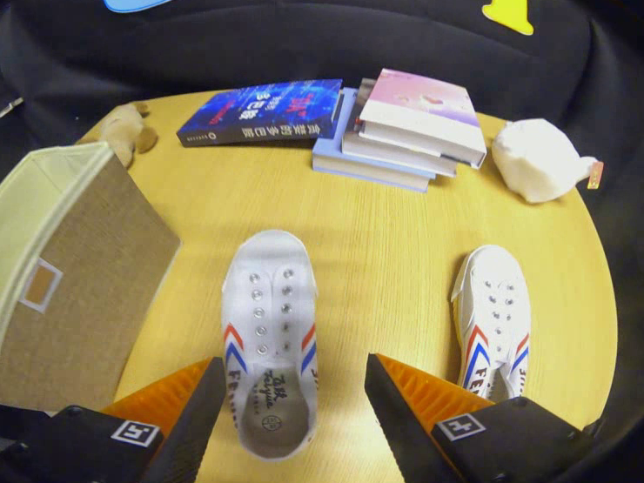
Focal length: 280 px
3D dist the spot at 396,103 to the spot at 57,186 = 18.5 inches
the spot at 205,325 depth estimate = 10.3 inches
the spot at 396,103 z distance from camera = 13.6 inches
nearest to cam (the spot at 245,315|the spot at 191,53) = the spot at 245,315
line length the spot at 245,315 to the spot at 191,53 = 29.0 inches
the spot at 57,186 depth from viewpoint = 9.4 inches
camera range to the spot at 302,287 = 8.5 inches
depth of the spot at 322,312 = 10.6 inches
